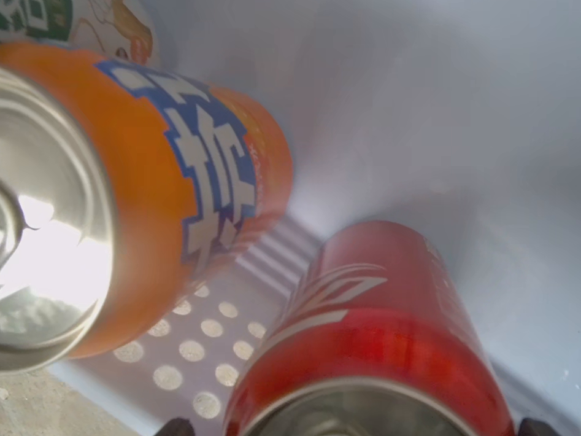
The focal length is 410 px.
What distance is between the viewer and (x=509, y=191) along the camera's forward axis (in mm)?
162

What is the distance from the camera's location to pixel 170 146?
0.092 metres

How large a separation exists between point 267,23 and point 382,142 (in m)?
0.067

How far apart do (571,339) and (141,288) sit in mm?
175

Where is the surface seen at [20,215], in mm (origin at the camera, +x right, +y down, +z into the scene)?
(-49, -1, 86)

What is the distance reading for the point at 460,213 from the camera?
16.8cm

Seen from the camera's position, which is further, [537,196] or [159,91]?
[537,196]

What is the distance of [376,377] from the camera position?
0.073 meters

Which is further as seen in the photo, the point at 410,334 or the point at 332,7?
the point at 332,7

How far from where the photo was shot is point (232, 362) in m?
0.162

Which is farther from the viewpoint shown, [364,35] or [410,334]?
[364,35]

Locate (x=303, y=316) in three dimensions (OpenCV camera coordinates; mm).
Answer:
(4, 21, 96)

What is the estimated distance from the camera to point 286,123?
18.1 centimetres

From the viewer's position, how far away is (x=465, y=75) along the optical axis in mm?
158

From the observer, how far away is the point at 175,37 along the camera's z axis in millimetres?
186

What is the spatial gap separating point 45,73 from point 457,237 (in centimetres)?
15.0

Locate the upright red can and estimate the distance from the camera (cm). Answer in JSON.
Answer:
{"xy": [377, 341], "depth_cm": 8.0}

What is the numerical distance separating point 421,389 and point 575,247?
0.430ft
